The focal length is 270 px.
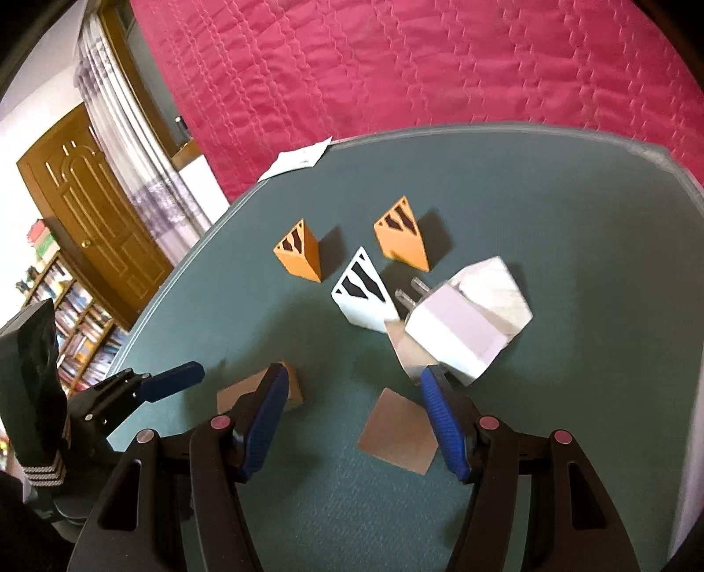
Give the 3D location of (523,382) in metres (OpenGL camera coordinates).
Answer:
(0.085, -0.042, -0.111)

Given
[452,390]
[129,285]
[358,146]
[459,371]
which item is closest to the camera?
[452,390]

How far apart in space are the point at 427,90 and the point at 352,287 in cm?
40.5

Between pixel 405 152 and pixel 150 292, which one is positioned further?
pixel 150 292

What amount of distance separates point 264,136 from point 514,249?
63.3 centimetres

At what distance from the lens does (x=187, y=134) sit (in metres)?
1.194

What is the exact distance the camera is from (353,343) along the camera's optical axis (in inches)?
6.51

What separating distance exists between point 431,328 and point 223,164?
2.810 feet

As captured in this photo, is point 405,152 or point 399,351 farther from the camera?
point 405,152

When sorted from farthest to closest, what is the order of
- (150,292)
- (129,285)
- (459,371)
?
(150,292) > (129,285) > (459,371)

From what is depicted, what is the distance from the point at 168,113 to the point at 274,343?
1.909 meters

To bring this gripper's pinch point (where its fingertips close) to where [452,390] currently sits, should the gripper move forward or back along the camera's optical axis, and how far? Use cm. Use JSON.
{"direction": "back", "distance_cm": 3.7}

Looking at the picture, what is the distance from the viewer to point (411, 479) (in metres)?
0.103

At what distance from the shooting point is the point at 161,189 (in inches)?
57.96

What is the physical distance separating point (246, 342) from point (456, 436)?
175 millimetres

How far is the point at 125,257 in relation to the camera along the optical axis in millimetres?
1663

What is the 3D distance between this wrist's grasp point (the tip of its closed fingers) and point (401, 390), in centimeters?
2.8

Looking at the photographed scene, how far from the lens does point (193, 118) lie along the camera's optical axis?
1.977 ft

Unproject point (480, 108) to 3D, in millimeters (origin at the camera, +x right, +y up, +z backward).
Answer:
(205, 305, -322)

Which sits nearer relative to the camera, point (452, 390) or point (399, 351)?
point (452, 390)

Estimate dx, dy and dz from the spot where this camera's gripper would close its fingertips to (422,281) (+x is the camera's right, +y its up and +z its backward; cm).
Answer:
(4.5, 4.7, -4.6)

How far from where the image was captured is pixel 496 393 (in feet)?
0.374

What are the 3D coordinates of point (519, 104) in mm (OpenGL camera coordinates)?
(259, 301, -281)

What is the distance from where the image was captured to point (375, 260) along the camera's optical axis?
0.207m

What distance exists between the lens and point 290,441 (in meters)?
0.137

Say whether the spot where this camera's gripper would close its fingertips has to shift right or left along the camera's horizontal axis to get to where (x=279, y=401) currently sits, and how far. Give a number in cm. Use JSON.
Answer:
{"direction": "left", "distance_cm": 3.0}

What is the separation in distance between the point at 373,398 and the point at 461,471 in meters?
0.079
